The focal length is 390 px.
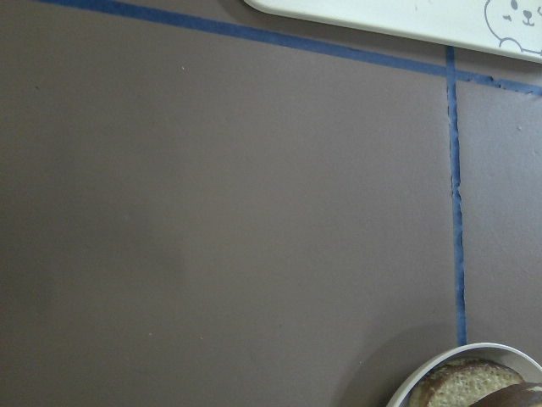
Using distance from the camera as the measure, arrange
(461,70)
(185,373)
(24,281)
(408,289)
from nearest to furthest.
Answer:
(24,281)
(185,373)
(408,289)
(461,70)

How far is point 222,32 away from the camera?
0.276 meters

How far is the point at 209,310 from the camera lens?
0.839 feet

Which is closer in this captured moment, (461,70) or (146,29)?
(146,29)

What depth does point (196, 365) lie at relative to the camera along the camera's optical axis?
250mm

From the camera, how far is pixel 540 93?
378 millimetres

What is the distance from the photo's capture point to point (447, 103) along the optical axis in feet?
1.109

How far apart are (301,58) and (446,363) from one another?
249 mm

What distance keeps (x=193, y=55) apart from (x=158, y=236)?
12.5cm

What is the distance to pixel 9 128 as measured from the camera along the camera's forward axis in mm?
228

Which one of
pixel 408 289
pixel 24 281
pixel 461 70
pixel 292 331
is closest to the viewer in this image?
pixel 24 281

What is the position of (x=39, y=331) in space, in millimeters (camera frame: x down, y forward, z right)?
(71, 223, -132)

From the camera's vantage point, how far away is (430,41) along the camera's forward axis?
338 mm

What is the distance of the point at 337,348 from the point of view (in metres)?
0.283

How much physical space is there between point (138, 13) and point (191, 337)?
21.3 cm

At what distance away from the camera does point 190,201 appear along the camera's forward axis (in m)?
0.258

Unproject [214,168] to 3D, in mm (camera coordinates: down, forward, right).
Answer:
(-25, 266, -38)

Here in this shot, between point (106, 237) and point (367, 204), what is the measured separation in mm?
187

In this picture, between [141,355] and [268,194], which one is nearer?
[141,355]

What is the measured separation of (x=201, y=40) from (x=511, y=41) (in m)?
0.292

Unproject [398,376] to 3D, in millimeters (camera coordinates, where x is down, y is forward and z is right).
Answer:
(128, 297, 96)

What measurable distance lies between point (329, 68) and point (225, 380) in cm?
23.5

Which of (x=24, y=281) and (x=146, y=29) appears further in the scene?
(x=146, y=29)
